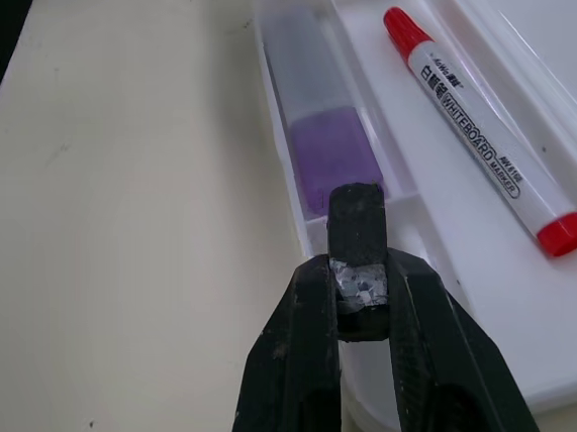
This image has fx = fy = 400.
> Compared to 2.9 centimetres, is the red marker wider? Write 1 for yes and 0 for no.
0
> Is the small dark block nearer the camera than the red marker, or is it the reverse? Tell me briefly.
the small dark block
